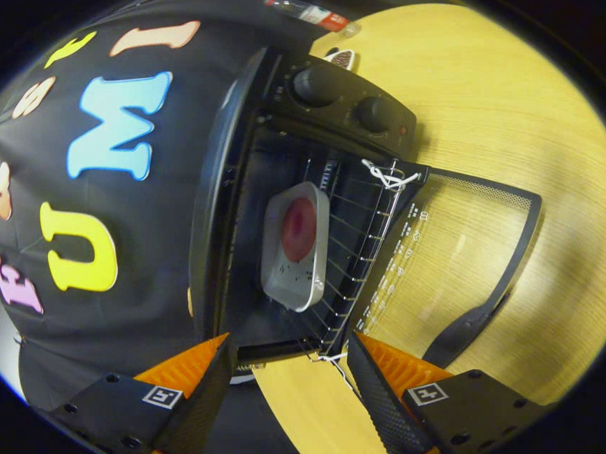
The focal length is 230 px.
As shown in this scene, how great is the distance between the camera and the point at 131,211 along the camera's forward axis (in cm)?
47.9

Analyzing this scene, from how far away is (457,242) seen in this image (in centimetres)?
18.0

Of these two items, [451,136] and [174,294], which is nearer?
[451,136]

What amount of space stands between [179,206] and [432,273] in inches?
22.74

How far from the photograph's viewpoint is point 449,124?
19.2 cm

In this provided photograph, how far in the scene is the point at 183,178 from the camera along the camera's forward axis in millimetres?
529

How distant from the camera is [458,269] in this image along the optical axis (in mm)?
173

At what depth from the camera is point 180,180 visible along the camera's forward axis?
20.75 inches

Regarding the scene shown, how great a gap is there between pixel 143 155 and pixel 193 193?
0.632ft

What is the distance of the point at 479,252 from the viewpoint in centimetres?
15.7

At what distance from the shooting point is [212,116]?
0.520 m

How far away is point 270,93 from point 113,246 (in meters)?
0.618

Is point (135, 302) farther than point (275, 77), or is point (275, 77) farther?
point (135, 302)

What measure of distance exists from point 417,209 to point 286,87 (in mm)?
187

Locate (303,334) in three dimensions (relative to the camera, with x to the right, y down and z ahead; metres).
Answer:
(0.002, 0.162, 0.272)

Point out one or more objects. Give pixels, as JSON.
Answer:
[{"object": "white string", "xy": [386, 174]}]

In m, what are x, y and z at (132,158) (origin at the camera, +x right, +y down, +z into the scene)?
(-0.438, -0.217, 0.450)

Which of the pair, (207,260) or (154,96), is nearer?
(207,260)
